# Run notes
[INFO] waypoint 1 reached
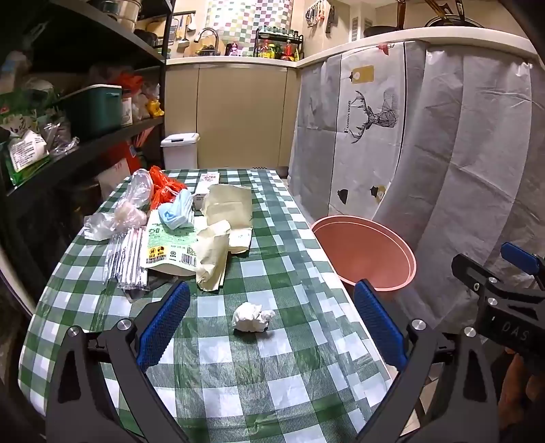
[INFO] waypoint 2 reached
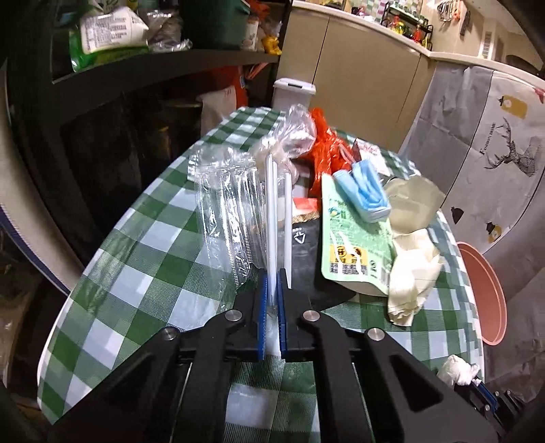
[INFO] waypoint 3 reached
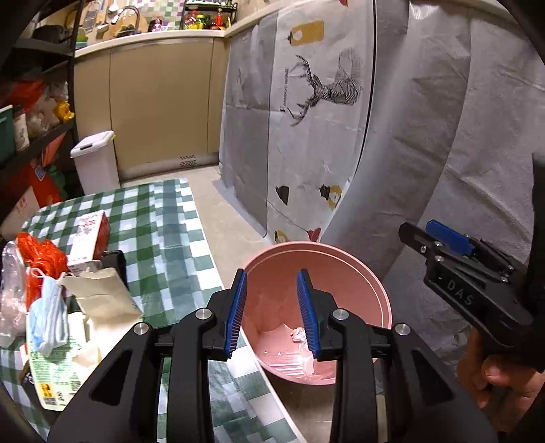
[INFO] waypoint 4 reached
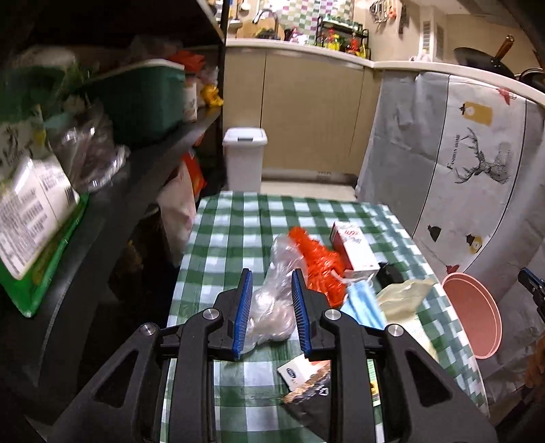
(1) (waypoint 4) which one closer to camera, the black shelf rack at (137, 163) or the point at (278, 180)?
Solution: The black shelf rack at (137, 163)
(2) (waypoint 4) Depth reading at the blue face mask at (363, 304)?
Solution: 22.0 centimetres
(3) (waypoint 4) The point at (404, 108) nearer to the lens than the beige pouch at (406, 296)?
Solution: No
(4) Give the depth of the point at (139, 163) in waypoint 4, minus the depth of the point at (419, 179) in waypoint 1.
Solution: -14.0 centimetres
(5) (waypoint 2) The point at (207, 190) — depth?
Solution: 22.3 centimetres
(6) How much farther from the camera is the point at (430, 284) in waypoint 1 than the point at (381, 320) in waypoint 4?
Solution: 17.7 centimetres
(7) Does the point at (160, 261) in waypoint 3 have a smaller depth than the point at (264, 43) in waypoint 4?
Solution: Yes
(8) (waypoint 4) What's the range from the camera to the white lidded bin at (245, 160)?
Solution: 89.7 centimetres
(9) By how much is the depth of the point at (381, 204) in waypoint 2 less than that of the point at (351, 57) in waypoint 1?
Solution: 35.0 centimetres
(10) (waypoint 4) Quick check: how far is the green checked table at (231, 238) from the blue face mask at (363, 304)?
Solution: 24.8 centimetres
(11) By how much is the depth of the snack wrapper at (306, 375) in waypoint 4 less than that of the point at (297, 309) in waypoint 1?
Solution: 5.8 centimetres
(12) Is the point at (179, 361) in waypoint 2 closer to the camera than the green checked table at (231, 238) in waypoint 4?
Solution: Yes
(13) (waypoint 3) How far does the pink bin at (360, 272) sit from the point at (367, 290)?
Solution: 3.5 centimetres
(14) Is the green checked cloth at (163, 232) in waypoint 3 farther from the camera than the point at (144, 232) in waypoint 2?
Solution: Yes
